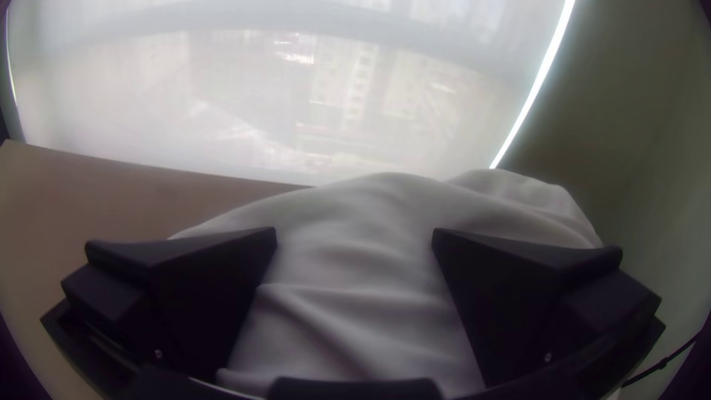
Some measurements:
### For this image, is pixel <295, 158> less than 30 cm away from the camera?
No.

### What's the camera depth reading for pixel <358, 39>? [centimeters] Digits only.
38.0

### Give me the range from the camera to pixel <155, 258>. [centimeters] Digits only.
4.1

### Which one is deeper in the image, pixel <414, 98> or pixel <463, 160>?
pixel <463, 160>

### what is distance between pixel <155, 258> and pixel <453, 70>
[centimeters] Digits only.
47.5

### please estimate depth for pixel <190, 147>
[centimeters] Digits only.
51.9

